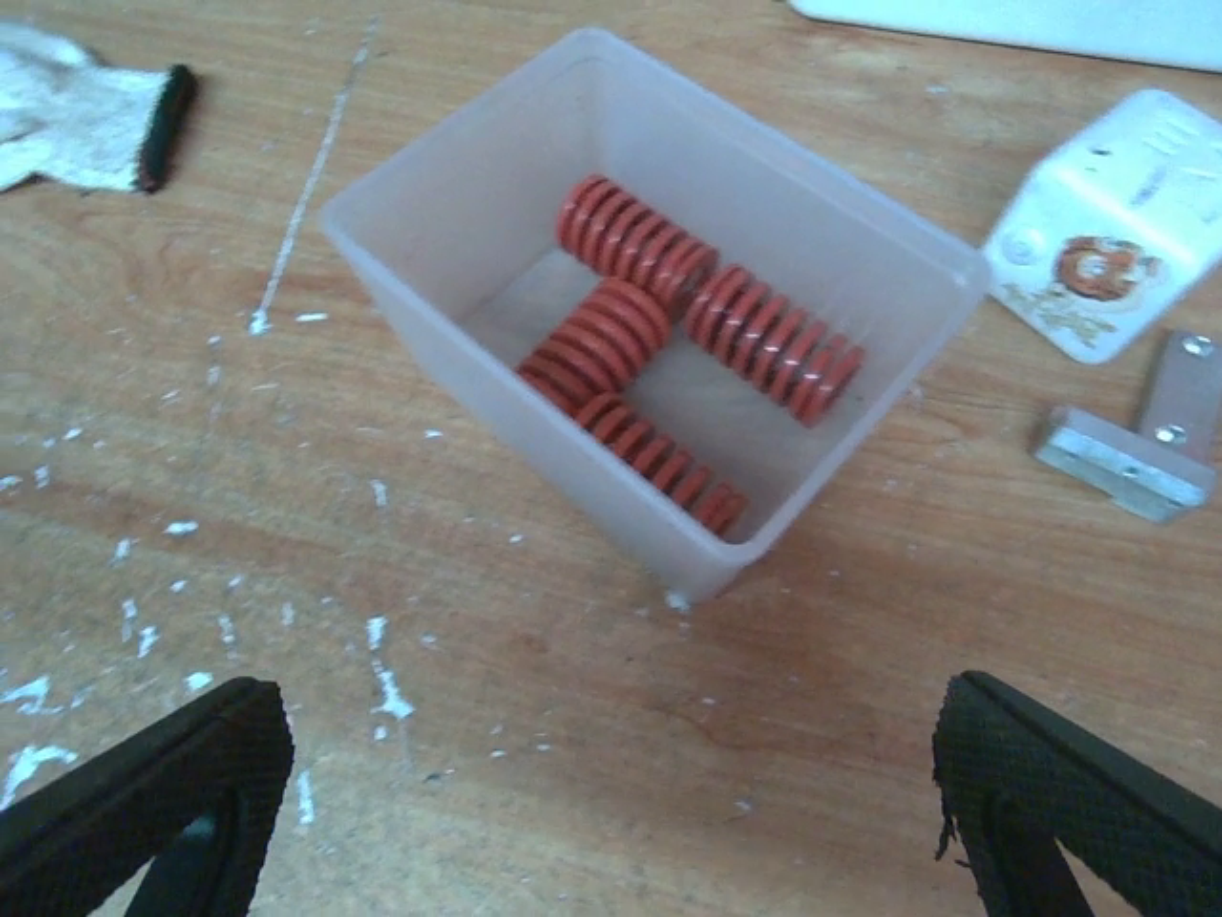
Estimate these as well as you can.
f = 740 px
Q: Please estimate the real-world length of the large red spring near (x=745, y=323), taking its longest visible dimension. No need to be exact. Use a full sentence.
A: The real-world length of the large red spring near (x=745, y=323) comes to approximately 0.05 m.
Q: Let me check the distance from the worn glove near (x=90, y=125) to the translucent plastic box near (x=447, y=230). No need to be exact. Use a full sentence.
A: The actual distance between the worn glove near (x=90, y=125) and the translucent plastic box near (x=447, y=230) is close to 0.18 m.
Q: Edge to edge, how wide is the large red spring near (x=745, y=323)? No need to be exact. Use a full sentence.
A: Measured across, the large red spring near (x=745, y=323) comes to 0.03 m.
Q: Which is at a greater distance from the camera, the worn glove or the translucent plastic box? Use a full sentence.
A: Of the worn glove and the translucent plastic box, the more distant from the viewpoint is the worn glove.
